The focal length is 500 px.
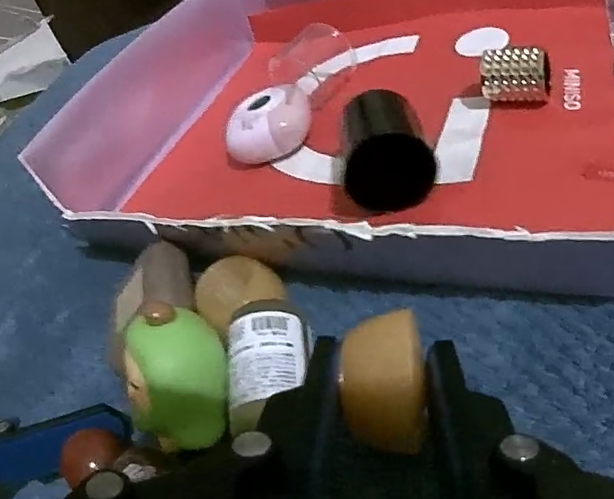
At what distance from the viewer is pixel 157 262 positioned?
186 millimetres

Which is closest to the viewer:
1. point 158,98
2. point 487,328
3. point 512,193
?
point 487,328

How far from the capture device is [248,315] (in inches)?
6.03

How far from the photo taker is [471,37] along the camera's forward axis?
26.1 centimetres

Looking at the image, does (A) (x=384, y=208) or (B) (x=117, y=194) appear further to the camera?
(B) (x=117, y=194)

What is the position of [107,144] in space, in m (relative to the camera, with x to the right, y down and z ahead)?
(-0.120, -0.060, 0.271)

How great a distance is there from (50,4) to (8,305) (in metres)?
0.88

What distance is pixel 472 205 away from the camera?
17.6 cm

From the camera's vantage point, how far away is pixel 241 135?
0.779ft

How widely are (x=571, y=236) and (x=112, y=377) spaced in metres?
0.18

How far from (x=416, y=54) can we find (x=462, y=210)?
140mm

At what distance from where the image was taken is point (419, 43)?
0.913 feet

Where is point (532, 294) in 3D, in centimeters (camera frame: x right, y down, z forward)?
(7.2, 1.5, 14.7)

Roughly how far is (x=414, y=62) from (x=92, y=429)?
0.25 metres

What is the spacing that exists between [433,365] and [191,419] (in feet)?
0.24

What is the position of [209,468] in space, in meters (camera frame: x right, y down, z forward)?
(-0.017, 0.037, 0.076)

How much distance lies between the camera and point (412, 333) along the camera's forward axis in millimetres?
111

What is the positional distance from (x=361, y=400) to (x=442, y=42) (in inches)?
9.37

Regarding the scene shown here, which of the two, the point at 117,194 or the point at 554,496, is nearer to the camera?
the point at 554,496

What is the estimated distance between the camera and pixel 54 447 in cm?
14.9

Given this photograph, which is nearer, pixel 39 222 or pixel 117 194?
pixel 117 194

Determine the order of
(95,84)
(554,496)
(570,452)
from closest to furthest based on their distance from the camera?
(554,496), (570,452), (95,84)

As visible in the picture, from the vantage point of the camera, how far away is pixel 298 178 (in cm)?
23.0
